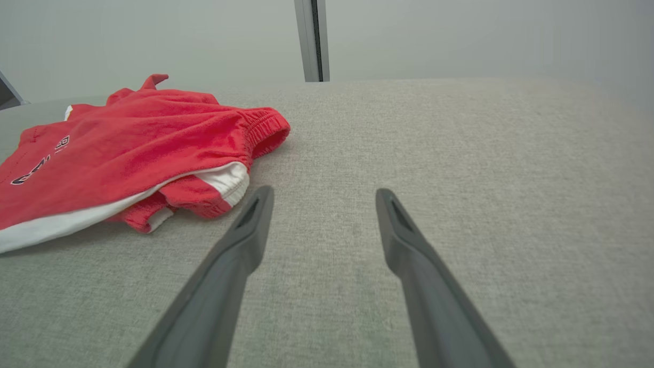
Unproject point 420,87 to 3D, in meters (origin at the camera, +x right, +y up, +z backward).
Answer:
(0.117, 0.121, -0.322)

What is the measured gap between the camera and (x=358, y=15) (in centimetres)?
54.1

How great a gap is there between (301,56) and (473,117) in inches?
18.55

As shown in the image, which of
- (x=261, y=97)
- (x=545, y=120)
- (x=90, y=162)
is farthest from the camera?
(x=261, y=97)

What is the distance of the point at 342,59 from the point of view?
605mm

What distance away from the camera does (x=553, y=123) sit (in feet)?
0.780

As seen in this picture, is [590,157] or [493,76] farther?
[493,76]

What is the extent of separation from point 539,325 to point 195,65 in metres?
0.776

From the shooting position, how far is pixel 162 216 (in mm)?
172

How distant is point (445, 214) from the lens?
166mm

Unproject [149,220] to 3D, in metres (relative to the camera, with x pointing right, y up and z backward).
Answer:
(-0.115, -0.023, -0.165)

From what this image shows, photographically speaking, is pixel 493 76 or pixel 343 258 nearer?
pixel 343 258

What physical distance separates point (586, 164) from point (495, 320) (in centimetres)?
16.2

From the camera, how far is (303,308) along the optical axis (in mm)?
133

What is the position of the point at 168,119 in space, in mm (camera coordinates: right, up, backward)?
(-113, 46, -182)

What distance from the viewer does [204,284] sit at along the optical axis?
0.065 m

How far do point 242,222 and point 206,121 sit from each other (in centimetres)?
11.9

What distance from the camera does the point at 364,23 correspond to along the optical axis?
0.548 metres

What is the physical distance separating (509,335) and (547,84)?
340mm

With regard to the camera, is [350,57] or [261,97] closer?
[261,97]

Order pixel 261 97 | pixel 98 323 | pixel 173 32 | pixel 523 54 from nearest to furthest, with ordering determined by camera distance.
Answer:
pixel 98 323 → pixel 261 97 → pixel 523 54 → pixel 173 32

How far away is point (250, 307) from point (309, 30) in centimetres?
59.6

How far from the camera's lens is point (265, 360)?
0.119m
